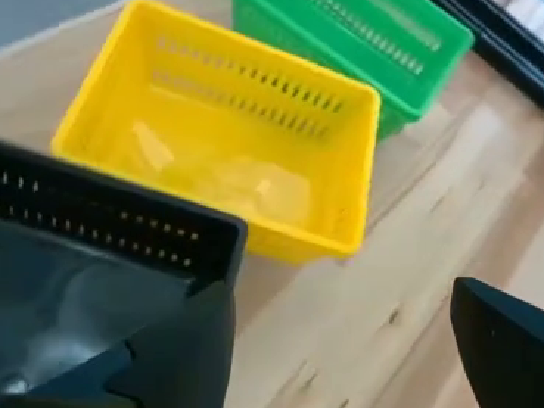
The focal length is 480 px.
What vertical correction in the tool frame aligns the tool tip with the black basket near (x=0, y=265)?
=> 1.9 inches down
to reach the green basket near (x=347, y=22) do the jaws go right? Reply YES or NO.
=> YES
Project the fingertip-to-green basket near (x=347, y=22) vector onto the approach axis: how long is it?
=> Approx. 12.6 inches
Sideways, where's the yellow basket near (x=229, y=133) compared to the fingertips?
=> 2.3 inches left
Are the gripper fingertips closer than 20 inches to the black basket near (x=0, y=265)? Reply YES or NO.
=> YES
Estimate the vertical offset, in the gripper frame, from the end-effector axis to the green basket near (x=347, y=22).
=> 2.9 inches up
